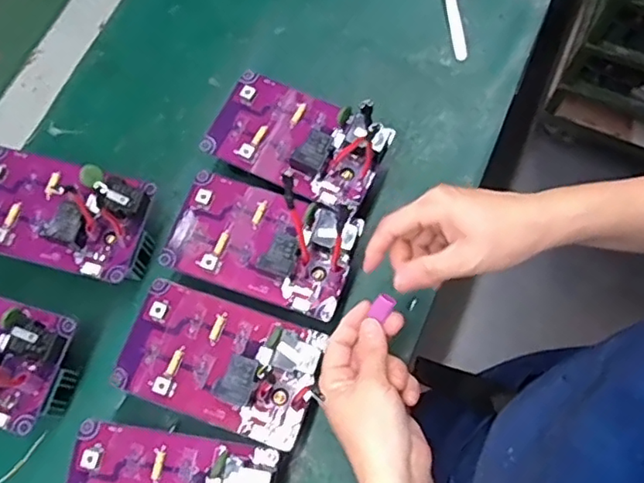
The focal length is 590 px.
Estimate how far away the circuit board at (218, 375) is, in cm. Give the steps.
Edges: (130, 330), (312, 398)
Physical size ≈ 13.6 cm
Size in pixels = √((312 - 130)² + (398 - 330)²) = 194 px
Depth = focal length · physical size / size in pixels = 590 · 13.6 / 194 = 41.4 cm
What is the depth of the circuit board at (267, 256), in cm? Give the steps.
Edges: (178, 215), (349, 275)
Physical size ≈ 13.8 cm
Size in pixels = √((349 - 178)² + (275 - 215)²) = 181 px
Depth = focal length · physical size / size in pixels = 590 · 13.8 / 181 = 45.0 cm
